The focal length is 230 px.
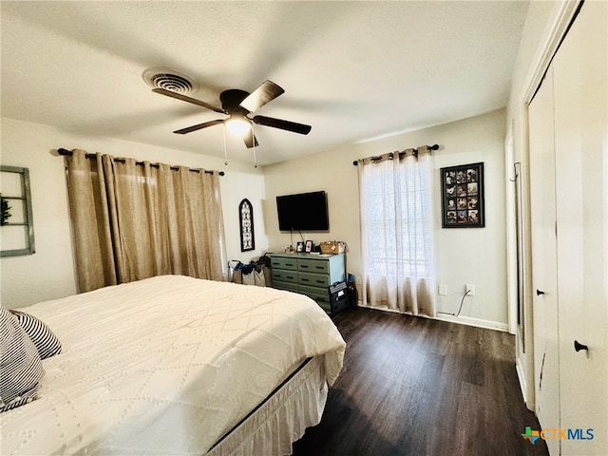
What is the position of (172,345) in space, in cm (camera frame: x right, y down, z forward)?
(-61, 54, 109)

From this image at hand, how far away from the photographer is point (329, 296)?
3.18 m

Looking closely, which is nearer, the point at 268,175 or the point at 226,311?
the point at 226,311

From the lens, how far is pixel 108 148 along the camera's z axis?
8.64 feet

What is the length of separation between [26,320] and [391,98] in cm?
284

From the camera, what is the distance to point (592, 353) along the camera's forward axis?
717 mm

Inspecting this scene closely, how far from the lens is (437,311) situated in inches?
115

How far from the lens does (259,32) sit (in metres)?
1.28

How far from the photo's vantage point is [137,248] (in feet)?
8.80

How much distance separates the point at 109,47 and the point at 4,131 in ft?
5.49

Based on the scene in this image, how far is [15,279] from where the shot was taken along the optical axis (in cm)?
208

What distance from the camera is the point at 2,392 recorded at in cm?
75

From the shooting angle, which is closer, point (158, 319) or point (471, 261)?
point (158, 319)

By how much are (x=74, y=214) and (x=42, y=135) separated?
30.4 inches

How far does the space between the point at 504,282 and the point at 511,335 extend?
21.1 inches

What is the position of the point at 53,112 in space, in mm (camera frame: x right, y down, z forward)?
(-2158, -995, 2021)

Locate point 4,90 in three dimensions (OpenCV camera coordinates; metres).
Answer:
(-2.14, -0.98, 1.67)

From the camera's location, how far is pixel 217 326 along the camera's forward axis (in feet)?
4.10

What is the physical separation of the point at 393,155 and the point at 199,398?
121 inches

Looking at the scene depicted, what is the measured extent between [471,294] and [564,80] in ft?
8.01

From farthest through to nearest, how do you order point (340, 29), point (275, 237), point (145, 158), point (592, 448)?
point (275, 237), point (145, 158), point (340, 29), point (592, 448)

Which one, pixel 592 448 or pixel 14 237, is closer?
pixel 592 448

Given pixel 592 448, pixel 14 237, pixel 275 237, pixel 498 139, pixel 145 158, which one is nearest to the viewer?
pixel 592 448
